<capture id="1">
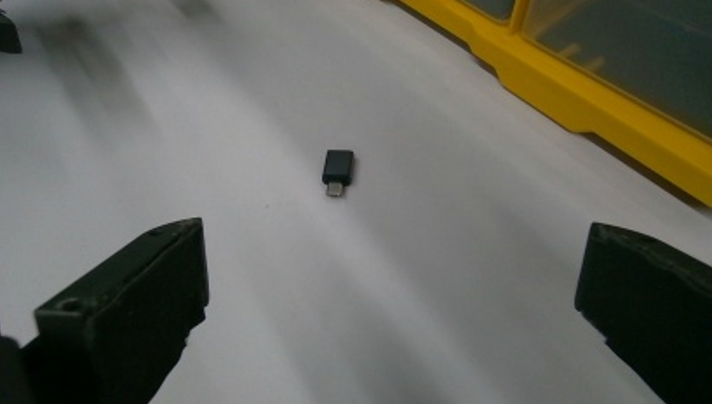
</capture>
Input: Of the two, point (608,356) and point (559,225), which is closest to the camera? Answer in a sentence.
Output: It's point (608,356).
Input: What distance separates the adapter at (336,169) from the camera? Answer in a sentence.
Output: It's 0.195 metres away.
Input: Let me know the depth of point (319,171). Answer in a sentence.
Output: Point (319,171) sits about 0.206 metres away.
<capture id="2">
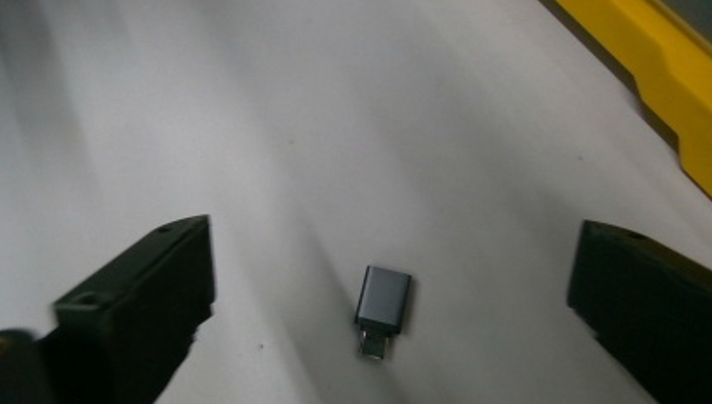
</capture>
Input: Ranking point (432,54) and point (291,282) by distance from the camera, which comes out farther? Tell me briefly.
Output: Point (432,54).
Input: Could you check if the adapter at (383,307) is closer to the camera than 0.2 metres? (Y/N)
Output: Y
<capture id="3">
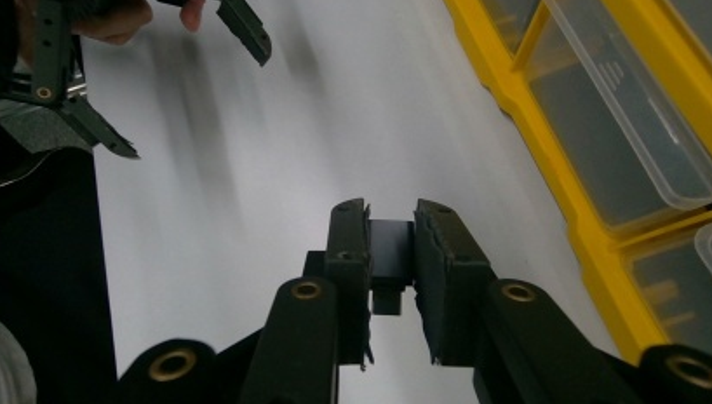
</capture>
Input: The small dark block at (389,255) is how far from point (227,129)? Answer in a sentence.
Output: It's about 0.220 metres.
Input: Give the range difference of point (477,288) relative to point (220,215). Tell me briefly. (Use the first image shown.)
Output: Around -0.031 metres, I think.
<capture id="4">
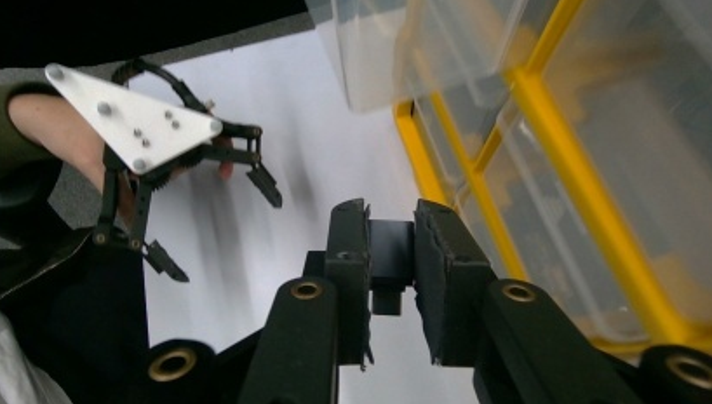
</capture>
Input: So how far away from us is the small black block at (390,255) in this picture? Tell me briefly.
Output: Roughly 0.092 metres.
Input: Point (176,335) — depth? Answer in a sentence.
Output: The depth is 0.340 metres.
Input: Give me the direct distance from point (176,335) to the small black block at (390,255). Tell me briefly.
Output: Somewhere around 0.320 metres.
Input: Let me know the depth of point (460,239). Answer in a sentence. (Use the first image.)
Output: The depth is 0.178 metres.
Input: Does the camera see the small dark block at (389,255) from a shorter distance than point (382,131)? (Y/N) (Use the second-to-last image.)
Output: Y
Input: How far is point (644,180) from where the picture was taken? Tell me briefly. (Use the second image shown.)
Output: Close to 0.131 metres.
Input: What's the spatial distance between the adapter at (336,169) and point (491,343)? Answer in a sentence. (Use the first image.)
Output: It's about 0.107 metres.
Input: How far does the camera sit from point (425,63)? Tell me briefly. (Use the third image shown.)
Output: Around 0.280 metres.
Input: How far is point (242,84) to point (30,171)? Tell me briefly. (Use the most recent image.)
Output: About 0.231 metres apart.
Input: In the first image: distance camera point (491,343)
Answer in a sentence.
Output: It's 0.153 metres away.
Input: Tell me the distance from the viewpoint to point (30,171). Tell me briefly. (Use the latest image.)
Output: Depth: 0.369 metres.
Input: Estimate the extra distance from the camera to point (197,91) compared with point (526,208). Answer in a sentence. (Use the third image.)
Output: It's 0.046 metres farther away.
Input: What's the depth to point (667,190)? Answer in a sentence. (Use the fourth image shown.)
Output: It's about 0.127 metres away.
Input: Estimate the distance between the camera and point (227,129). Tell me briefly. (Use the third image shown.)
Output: Approximately 0.276 metres.
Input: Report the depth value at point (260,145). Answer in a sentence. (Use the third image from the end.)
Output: Point (260,145) sits about 0.147 metres away.
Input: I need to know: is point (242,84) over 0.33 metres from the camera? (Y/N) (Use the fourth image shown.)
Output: Y
